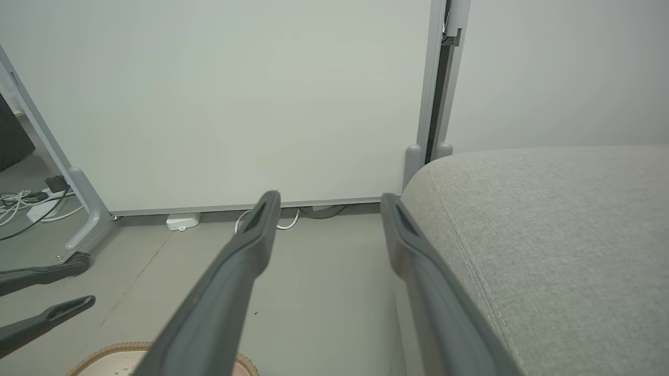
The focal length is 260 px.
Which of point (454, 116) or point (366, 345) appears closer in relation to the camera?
point (366, 345)

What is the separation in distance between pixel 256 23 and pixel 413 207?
18.67 inches

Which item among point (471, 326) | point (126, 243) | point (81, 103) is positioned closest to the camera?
point (471, 326)

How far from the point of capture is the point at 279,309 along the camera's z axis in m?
0.567

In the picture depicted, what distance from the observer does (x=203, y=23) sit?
51.0 cm

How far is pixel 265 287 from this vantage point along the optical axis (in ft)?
2.022

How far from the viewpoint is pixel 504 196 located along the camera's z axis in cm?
27.9

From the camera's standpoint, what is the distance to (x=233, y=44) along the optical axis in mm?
532

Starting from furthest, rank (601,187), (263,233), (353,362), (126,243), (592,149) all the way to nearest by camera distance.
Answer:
(126,243) > (353,362) > (592,149) > (601,187) > (263,233)

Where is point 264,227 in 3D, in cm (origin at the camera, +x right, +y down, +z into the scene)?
(-2.3, 1.4, 8.7)

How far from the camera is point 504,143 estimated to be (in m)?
0.654

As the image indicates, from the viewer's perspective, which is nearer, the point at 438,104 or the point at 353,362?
the point at 353,362

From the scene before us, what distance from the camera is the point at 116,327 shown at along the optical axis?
1.800 ft

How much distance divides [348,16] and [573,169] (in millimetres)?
461

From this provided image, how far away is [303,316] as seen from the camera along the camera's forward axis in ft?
1.809

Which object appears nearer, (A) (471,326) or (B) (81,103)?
(A) (471,326)

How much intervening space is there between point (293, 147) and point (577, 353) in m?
0.612

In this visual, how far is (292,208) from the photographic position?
86.1 centimetres

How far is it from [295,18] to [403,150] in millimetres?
393

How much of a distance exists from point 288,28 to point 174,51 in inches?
9.92

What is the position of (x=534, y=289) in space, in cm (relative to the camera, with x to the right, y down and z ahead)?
(15.6, 7.8, 19.0)

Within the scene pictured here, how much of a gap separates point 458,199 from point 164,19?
0.642m

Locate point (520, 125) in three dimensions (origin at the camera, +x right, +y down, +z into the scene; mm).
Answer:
(472, -155, 625)
